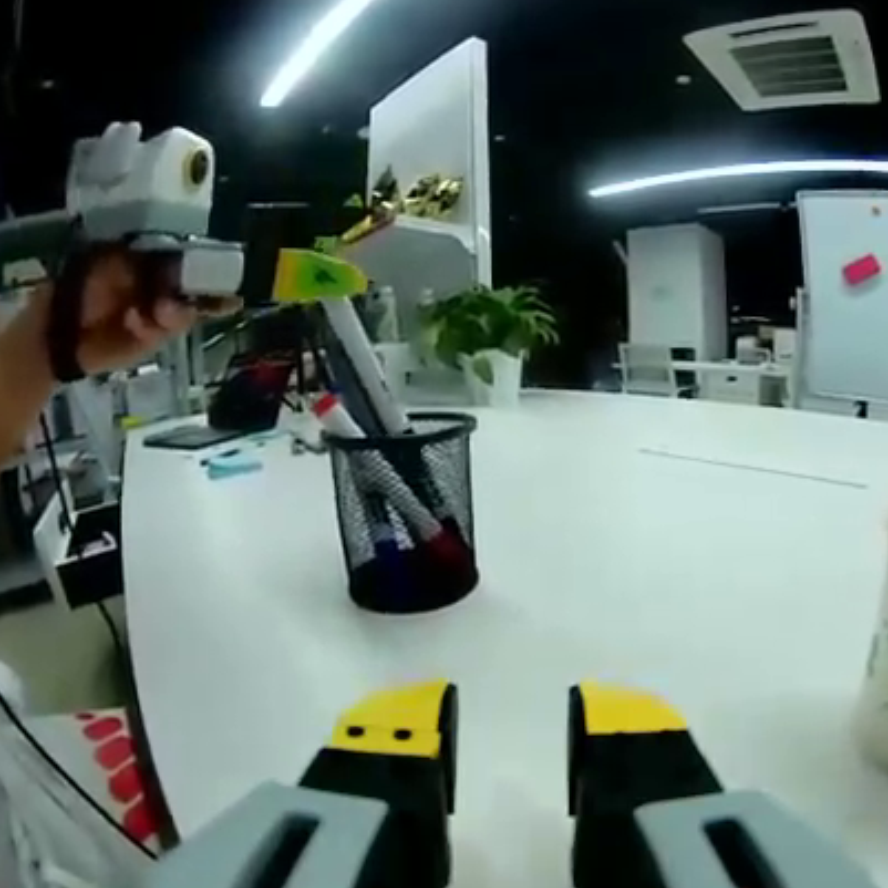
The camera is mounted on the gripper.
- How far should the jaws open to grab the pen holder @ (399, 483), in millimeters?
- About 72 millimeters.
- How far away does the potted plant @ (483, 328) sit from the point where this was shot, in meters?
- Depth: 1.055 meters.
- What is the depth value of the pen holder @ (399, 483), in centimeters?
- 22.7 centimeters, roughly.
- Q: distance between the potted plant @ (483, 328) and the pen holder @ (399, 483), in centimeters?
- Approximately 88.7 centimeters.
